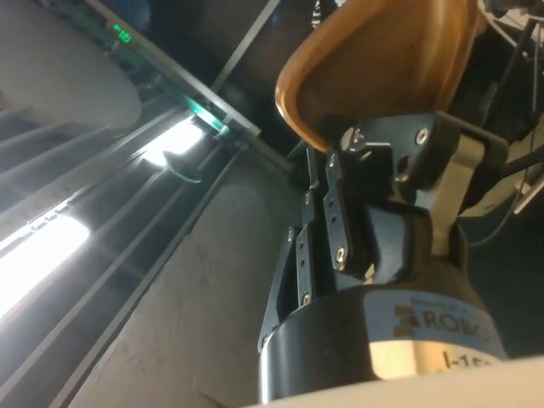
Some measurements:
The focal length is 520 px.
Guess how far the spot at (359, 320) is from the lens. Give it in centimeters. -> ~11.6 cm
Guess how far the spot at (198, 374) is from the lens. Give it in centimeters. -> ~240.6 cm
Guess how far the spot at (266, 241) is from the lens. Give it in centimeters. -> ~379.7 cm
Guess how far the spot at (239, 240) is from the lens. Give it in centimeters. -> ~355.7 cm
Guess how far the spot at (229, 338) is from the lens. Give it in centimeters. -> ~273.2 cm
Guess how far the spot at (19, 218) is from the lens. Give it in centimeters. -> ~229.7 cm
